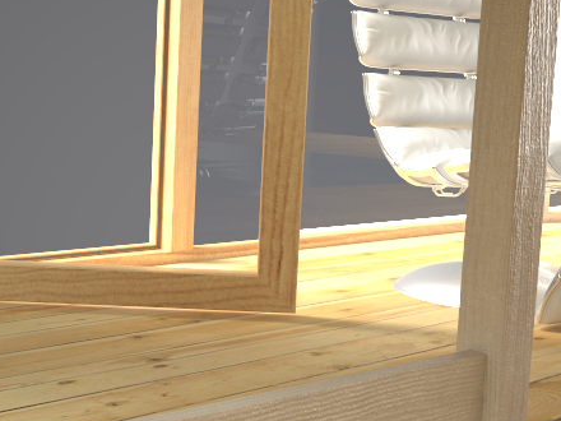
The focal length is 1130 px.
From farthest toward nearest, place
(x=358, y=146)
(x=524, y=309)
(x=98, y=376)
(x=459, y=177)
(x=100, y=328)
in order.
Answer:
(x=358, y=146) → (x=459, y=177) → (x=100, y=328) → (x=98, y=376) → (x=524, y=309)

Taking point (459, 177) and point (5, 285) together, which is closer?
point (5, 285)

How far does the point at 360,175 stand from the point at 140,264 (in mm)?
1367

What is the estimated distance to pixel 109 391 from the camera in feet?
5.69

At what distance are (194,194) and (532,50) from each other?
4.30 ft

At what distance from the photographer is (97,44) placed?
7.42 ft

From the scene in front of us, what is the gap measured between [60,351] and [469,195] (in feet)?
3.49

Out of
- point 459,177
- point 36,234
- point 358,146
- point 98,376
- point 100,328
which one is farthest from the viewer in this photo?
point 358,146

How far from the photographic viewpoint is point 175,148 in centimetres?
229

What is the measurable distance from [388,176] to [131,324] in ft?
5.33

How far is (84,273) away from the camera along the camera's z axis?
2.30 metres

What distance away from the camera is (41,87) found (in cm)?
227

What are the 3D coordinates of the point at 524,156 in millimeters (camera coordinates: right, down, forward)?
(230, -51, 1076)

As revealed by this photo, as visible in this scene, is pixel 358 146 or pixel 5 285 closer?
pixel 5 285

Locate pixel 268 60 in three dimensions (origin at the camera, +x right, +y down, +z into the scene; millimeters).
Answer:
(-25, -300, 2271)

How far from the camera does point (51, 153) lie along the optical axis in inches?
89.9

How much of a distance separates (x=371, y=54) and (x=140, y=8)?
28.5 inches

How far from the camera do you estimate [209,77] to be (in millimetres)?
2281

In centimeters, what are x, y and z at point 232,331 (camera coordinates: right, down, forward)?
(-9, 24, 220)

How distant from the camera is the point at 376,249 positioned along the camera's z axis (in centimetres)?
343

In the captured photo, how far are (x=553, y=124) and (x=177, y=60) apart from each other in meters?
2.44

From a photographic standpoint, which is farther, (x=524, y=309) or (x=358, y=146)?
(x=358, y=146)

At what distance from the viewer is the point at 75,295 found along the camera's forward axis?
7.56 feet
